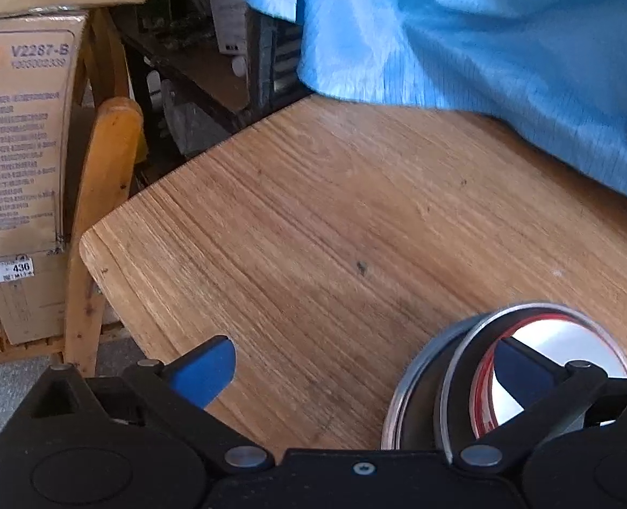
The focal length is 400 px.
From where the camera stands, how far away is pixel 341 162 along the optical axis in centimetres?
32.4

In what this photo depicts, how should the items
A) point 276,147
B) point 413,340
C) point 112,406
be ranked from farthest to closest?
1. point 276,147
2. point 413,340
3. point 112,406

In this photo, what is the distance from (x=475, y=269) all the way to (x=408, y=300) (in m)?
0.060

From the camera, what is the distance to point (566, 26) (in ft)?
0.958

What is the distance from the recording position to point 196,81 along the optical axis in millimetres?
443

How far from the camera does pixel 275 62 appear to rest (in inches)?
14.17

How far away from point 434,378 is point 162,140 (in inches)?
31.64

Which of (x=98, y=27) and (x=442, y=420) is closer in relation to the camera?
(x=442, y=420)

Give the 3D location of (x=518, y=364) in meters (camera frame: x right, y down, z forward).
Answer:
(0.065, 0.036, 0.114)

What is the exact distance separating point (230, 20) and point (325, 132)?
8.72 inches

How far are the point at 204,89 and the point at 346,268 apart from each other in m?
0.303

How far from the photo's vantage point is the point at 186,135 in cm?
66.6

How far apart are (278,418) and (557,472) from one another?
0.600 ft

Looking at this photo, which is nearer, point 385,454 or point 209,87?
point 385,454

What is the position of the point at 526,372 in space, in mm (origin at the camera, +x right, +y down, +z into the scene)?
(65, 38, 109)

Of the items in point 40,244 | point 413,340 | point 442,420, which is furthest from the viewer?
point 40,244

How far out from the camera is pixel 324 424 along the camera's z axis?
0.211m

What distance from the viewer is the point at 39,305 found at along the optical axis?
18.74 inches

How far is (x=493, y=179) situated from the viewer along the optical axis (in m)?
0.327

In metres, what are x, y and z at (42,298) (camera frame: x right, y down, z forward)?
(-0.385, 0.063, 0.470)

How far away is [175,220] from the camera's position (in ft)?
0.924

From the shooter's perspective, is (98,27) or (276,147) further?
(98,27)
